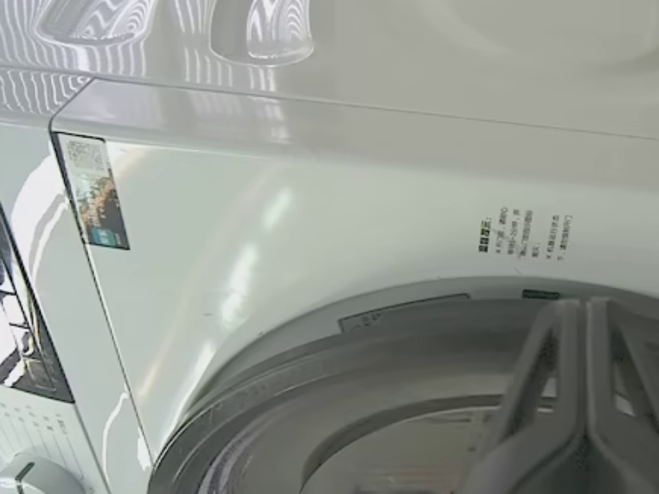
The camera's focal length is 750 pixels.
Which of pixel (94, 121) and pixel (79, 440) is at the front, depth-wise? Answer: Pixel (94, 121)
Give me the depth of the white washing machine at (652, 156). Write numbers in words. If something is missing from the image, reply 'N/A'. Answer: Thirty-eight centimetres
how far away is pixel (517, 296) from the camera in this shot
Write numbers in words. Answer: Forty-one centimetres
